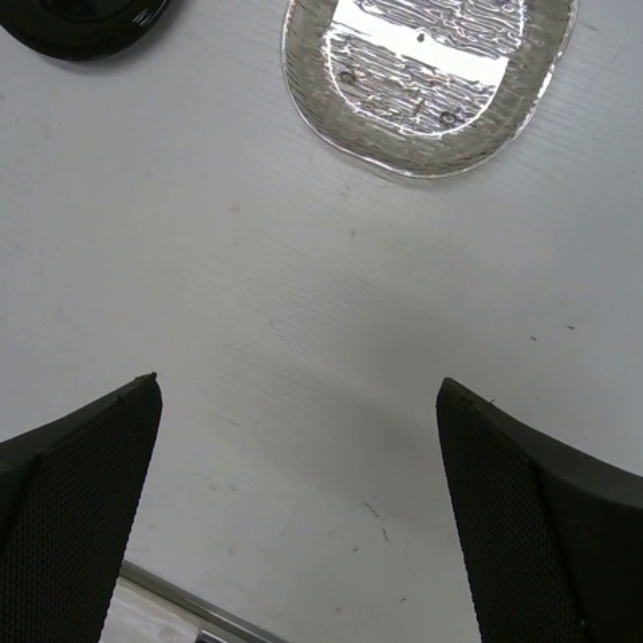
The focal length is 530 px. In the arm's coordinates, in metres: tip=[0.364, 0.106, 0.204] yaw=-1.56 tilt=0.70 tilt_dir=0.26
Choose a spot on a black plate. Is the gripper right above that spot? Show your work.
Black plate: at (70, 30)
Where the gripper would land: (372, 291)
Offset right in the picture ≈ -0.187 m
Offset up in the picture ≈ 0.159 m
Picture right, in the arm's axes = (cos(yaw), sin(yaw)) = (cos(-1.56), sin(-1.56)) = (0.011, -1.000)
Picture up, in the arm's axes = (-sin(yaw), cos(yaw)) = (1.000, 0.011)
Move = offset right × picture right + offset up × picture up = -0.187 × (0.011, -1.000) + 0.159 × (1.000, 0.011) = (0.157, 0.189) m
Goal = tip + move = (0.364, 0.106) + (0.157, 0.189) = (0.521, 0.295) m
Length of the move = √(0.157² + 0.189²) = 0.246 m
Lined up (within 0.02 m)? 0.246 ≥ 0.02, so no
